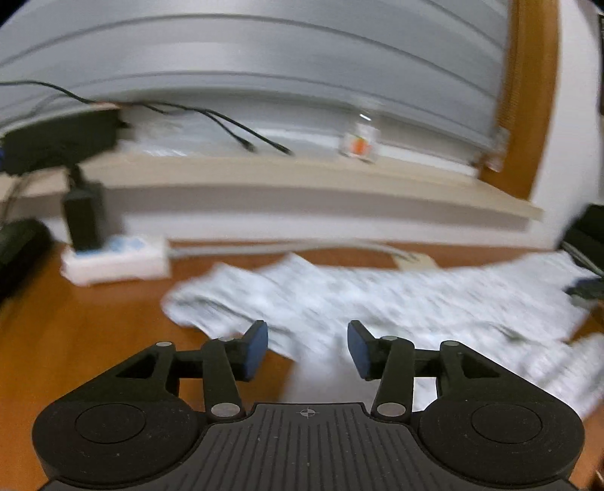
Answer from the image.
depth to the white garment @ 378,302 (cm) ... 25.3
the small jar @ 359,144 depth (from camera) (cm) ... 33.8
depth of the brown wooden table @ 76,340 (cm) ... 16.5
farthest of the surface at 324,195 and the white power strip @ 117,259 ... surface at 324,195
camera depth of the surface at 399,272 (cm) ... 31.1
